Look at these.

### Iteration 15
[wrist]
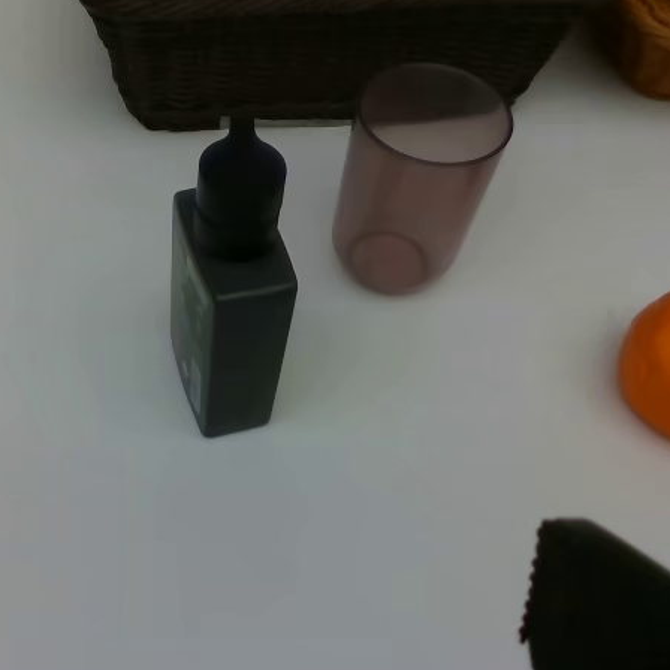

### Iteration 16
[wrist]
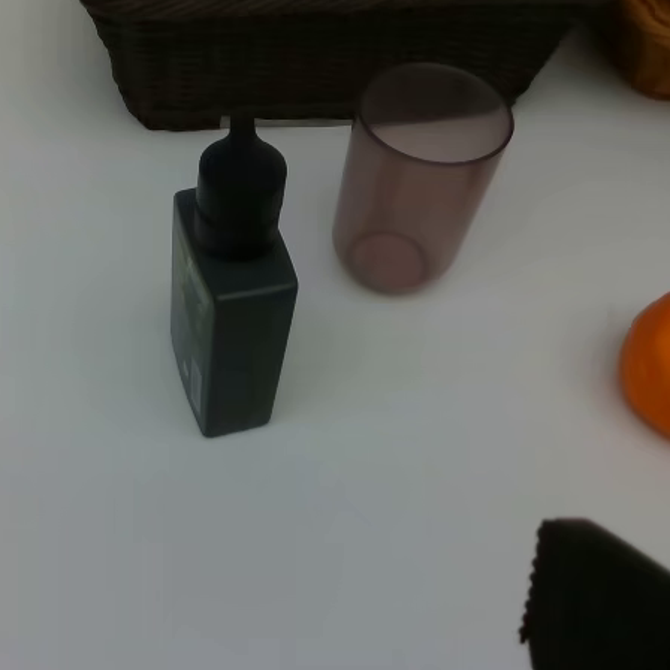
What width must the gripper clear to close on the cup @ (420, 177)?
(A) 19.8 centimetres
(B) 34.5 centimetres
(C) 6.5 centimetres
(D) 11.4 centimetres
C
